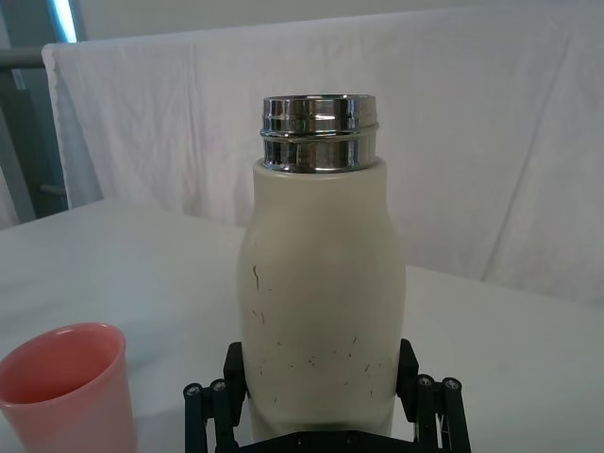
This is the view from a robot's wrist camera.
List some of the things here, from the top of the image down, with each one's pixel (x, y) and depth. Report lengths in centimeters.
white cloth: [489, 118]; 43.2 cm
white cloth: [8, 218]; 117.5 cm
pink cup: [64, 390]; 23.7 cm

